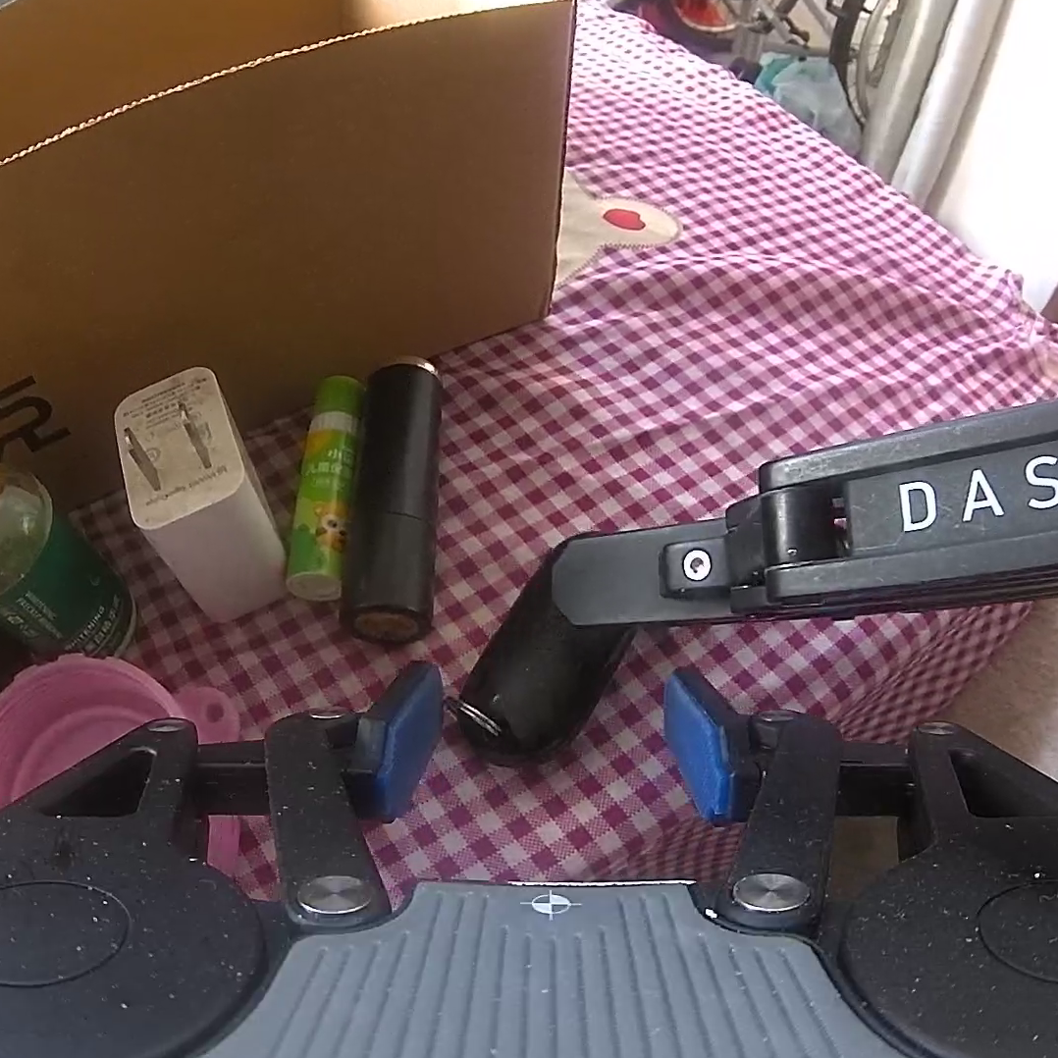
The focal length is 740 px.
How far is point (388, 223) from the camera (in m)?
0.173
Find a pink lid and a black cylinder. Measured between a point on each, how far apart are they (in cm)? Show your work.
Pink lid: pixel (63, 710), depth ≈ 14.5 cm
Black cylinder: pixel (391, 550), depth ≈ 16.6 cm
Gap in the image plane ≈ 9.1 cm
Depth gap = 16.6 − 14.5 = 2.1 cm
Distance = √(gap in the image plane² + depth gap²) = √(9.1² + 2.1²) = 9.3 cm
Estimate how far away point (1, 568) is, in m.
0.122
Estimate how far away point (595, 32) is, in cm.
38.6
